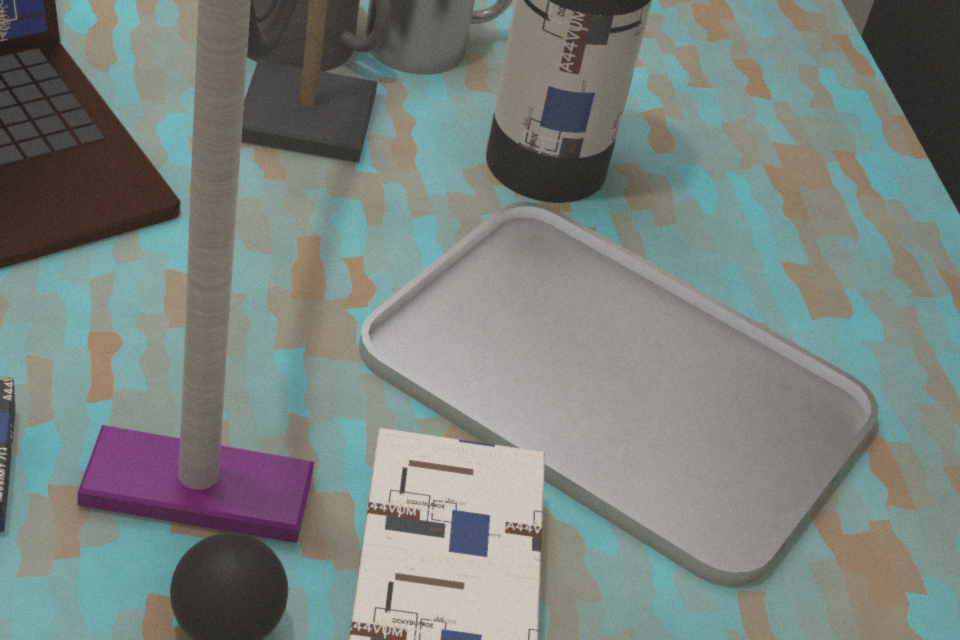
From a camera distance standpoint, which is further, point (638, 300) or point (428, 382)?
point (638, 300)

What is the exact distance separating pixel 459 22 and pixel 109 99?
261 millimetres

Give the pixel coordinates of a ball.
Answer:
[229,589]

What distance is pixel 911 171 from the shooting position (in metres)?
1.25

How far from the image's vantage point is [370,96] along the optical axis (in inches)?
46.86

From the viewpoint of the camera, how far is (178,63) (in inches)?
47.61

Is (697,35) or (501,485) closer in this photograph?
(501,485)

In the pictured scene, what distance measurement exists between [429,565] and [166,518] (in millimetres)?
151

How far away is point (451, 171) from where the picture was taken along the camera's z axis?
116.6cm

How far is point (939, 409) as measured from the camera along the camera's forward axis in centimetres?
106.5

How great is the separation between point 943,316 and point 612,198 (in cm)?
24.1

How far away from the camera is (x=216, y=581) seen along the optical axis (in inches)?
32.05

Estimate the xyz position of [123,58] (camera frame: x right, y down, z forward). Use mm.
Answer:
(-258, -190, 1204)

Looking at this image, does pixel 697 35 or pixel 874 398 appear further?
pixel 697 35

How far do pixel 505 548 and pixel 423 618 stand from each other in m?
0.07

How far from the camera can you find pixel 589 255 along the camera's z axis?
3.668ft

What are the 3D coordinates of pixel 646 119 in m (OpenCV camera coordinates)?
(0.125, -0.151, 1.247)

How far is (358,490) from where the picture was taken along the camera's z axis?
94.2cm
